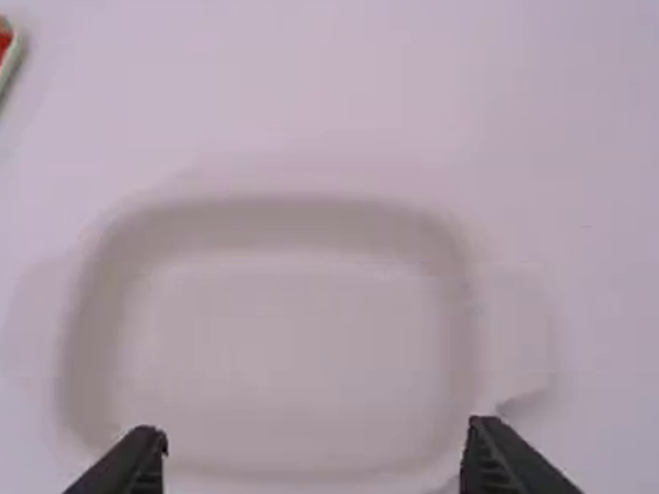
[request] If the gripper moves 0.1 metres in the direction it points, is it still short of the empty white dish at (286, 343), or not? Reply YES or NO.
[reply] YES
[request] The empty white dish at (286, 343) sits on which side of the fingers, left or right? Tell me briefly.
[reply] Left!
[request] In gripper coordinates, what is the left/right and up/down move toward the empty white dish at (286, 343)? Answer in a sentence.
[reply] Shift 0.015 metres left and 0.124 metres down.
